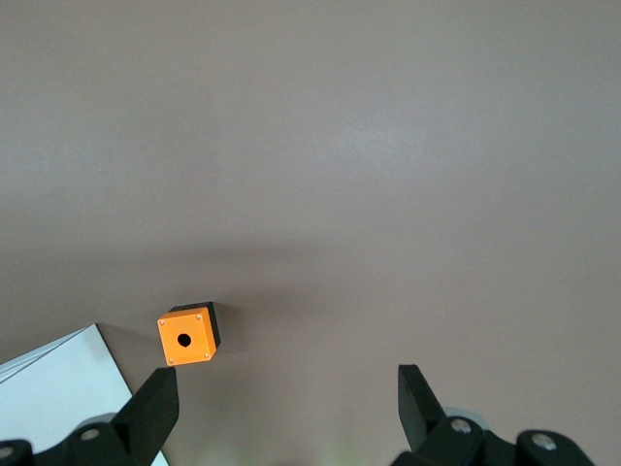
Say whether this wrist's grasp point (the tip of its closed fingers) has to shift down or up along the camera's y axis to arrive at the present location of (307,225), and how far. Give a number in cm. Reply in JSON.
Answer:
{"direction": "up", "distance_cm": 7.4}

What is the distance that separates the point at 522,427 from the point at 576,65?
608 mm

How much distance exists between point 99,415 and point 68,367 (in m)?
0.090

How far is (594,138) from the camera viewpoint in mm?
585

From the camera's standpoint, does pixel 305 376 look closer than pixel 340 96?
No

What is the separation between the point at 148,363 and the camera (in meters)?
0.656

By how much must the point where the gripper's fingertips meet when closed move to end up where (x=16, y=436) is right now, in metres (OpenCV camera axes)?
(-0.338, 0.178, 0.277)

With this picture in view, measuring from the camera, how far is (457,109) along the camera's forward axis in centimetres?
58.5

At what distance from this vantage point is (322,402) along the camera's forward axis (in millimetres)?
659

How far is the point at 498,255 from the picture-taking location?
615 millimetres

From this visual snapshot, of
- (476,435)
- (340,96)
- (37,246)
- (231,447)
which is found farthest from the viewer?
(231,447)

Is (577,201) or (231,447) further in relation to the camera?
(231,447)

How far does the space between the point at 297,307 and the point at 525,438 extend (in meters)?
0.550

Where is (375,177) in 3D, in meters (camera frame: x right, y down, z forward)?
(0.100, -0.092, 0.603)

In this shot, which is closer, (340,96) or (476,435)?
(476,435)

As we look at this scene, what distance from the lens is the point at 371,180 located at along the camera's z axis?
1.980 ft

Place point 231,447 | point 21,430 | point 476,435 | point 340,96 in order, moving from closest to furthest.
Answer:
point 476,435
point 21,430
point 340,96
point 231,447

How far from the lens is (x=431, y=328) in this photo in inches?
25.02

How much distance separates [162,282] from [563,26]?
75.1cm

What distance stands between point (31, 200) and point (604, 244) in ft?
3.110

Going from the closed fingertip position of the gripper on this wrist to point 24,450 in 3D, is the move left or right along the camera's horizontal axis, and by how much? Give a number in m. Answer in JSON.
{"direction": "left", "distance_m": 0.062}

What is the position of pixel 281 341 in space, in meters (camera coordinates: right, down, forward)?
(-0.053, 0.183, 0.645)

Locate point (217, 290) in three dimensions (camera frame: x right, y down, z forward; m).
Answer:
(-0.161, 0.095, 0.635)

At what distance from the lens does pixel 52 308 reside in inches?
25.38

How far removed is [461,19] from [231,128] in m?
0.390

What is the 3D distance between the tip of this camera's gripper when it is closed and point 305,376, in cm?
52.4

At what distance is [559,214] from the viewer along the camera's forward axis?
603mm
